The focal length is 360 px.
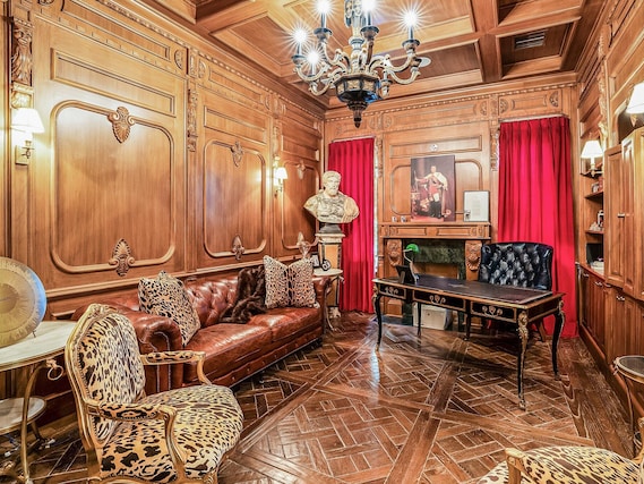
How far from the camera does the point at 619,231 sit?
2.71 metres

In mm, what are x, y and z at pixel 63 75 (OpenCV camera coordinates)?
(-1962, -1268, 2810)

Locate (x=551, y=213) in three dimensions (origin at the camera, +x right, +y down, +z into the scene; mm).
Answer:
(3044, -374, 4635)

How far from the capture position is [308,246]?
5.32 m

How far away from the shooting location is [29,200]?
2.62 m

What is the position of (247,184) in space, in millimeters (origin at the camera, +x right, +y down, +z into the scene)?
(-964, -750, 4700)

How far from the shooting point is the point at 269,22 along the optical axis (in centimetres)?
384

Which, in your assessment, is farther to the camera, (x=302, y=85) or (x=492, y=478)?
(x=302, y=85)

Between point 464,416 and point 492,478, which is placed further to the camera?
point 464,416

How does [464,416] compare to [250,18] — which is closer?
[464,416]

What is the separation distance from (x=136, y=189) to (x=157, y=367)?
5.76ft

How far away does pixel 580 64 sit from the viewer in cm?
429

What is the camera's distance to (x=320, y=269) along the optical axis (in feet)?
17.4

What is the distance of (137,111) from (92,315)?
230cm

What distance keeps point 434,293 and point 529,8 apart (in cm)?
291

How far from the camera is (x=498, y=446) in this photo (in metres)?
2.26

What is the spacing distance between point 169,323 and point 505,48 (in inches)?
185

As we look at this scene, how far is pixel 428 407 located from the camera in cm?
278

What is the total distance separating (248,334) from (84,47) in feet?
8.87

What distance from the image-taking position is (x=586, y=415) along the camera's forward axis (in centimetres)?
259

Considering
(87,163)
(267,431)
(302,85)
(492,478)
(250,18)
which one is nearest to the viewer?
(492,478)

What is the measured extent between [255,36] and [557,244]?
15.0ft

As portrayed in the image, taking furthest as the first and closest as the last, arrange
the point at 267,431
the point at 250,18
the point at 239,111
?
the point at 239,111 → the point at 250,18 → the point at 267,431
